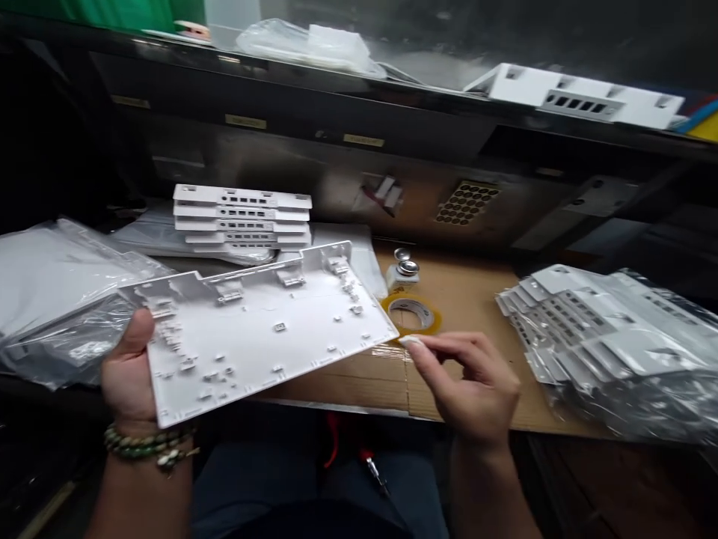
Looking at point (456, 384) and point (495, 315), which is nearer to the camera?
point (456, 384)

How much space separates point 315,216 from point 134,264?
40.8cm

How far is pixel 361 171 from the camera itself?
1.777ft

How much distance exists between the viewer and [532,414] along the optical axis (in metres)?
0.369

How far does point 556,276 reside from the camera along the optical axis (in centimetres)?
42.2

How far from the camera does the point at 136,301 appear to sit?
0.205 metres

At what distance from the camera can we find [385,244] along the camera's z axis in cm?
70.7

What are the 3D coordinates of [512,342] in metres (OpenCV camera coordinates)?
(0.305, 0.192, 0.480)

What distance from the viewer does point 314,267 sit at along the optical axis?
11.39 inches

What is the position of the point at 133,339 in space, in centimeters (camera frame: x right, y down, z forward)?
(-19.5, 8.0, 19.1)

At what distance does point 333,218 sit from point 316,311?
0.434 meters

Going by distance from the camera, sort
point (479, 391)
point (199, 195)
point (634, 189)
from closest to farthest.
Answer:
point (479, 391), point (199, 195), point (634, 189)

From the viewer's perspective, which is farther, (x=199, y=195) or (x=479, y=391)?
(x=199, y=195)

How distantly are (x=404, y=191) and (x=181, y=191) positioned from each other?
0.448 m

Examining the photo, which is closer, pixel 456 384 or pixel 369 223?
pixel 456 384

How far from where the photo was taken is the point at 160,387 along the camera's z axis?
18.9cm

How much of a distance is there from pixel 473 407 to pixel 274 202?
0.461 m

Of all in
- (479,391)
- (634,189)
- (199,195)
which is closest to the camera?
(479,391)

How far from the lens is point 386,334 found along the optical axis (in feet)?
0.854

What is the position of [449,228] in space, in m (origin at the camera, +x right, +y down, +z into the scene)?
(0.240, -0.145, 0.638)

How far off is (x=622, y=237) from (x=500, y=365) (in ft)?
3.053

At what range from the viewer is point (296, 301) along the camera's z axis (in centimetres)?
26.1

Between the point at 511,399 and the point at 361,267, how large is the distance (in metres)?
0.364
